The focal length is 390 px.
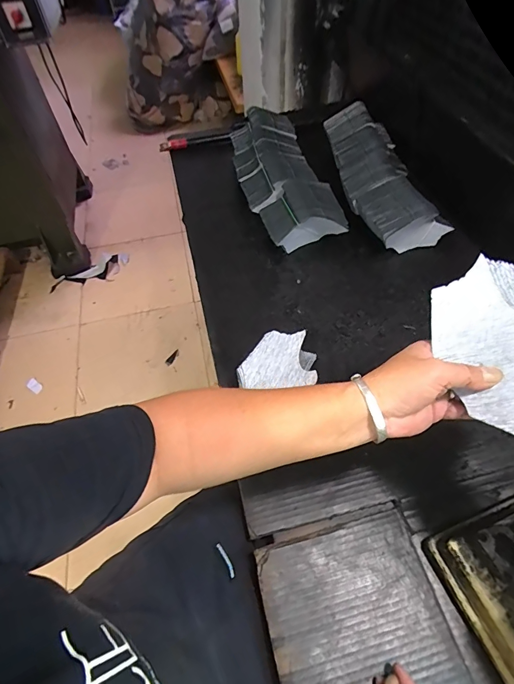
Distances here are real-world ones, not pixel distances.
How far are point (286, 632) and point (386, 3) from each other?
4.007 feet

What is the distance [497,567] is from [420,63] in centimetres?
89.5

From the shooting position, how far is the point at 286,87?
139.2cm

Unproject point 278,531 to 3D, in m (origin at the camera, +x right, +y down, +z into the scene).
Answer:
(0.027, 0.243, 0.497)

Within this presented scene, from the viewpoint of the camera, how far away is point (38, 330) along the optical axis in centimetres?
165.4

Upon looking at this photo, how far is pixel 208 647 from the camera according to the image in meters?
0.41

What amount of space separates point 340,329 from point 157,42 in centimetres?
212.0

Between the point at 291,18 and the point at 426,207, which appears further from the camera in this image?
the point at 291,18

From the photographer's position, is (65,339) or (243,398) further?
(65,339)

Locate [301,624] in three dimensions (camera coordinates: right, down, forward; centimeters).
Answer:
(5.1, 32.5, 44.4)

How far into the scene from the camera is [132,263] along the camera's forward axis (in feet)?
5.97

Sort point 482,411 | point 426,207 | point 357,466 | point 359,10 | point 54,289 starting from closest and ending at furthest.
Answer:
1. point 482,411
2. point 357,466
3. point 426,207
4. point 359,10
5. point 54,289

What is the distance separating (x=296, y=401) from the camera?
338 mm

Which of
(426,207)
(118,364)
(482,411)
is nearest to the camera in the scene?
(482,411)

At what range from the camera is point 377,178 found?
760 mm

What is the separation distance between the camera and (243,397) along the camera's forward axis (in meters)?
0.35

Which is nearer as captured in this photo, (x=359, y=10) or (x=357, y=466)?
(x=357, y=466)

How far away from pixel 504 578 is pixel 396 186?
64.0 cm

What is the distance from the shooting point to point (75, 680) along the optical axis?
20.1 centimetres

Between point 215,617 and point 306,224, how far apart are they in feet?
2.07

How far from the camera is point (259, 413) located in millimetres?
337

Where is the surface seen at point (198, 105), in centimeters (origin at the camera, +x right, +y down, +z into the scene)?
(-36.6, -147.0, 240.6)

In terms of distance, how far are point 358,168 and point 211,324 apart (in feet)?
1.49
